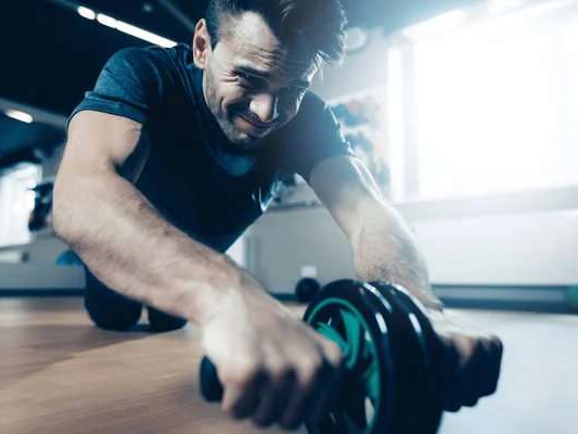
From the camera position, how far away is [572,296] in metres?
2.29

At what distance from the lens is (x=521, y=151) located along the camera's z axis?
2564 mm

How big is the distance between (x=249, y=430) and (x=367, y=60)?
10.0 feet

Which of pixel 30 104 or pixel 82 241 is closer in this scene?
pixel 82 241

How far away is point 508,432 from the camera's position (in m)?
0.54

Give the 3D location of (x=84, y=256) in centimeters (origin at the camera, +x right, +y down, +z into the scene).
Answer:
(-27, 5, 57)

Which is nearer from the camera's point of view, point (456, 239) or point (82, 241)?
point (82, 241)

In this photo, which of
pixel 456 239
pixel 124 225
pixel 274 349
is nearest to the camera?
pixel 274 349

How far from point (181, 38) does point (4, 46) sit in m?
1.24

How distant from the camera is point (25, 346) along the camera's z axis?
1096 mm

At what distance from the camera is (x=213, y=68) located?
3.16 feet

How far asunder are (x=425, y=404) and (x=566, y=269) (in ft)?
7.61

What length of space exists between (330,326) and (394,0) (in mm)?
2804

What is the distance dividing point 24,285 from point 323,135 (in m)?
3.55

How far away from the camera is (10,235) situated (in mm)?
4073

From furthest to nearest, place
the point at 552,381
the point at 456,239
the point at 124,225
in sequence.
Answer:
the point at 456,239, the point at 552,381, the point at 124,225

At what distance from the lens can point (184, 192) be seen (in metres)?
1.12

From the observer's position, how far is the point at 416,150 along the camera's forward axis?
297 centimetres

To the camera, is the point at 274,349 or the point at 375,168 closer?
the point at 274,349

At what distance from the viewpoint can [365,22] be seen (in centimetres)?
309

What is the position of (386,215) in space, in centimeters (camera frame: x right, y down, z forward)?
(22, 0, 100)

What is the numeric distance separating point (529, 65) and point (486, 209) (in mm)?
871

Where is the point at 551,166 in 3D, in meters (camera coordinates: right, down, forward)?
(1.45, -0.28, 2.49)
